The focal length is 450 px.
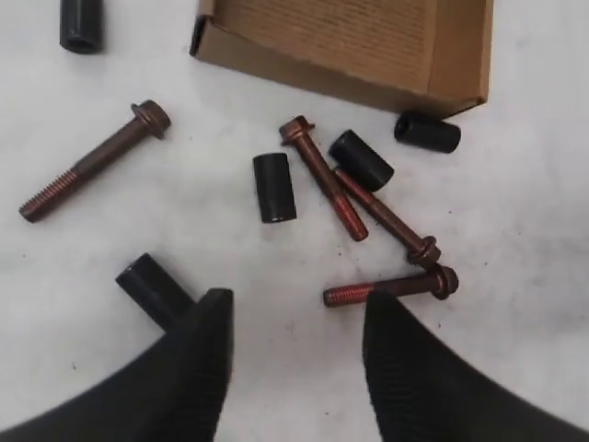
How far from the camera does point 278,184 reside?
0.22 meters

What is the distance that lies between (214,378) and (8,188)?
0.15 m

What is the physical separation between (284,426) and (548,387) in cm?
16.6

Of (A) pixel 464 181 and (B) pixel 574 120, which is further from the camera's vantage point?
(B) pixel 574 120

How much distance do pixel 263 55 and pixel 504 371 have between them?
222mm

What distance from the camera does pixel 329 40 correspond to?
0.26m

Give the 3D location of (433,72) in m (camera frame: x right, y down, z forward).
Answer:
(0.085, -0.079, 0.280)

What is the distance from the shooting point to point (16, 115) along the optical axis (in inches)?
7.93

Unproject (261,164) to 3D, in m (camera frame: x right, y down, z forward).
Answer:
(-0.017, -0.018, 0.224)

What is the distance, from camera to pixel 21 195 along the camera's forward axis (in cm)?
19.7

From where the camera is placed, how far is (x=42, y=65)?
0.21 meters

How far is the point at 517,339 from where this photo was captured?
0.896 ft

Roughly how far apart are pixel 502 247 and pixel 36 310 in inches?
9.91

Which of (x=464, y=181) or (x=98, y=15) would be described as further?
(x=464, y=181)

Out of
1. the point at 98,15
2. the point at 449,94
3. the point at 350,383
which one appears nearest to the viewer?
the point at 98,15

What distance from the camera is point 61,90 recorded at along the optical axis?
0.687ft

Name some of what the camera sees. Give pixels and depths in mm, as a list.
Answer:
- sleeve (152,287): 195 mm

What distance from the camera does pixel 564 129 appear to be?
315mm
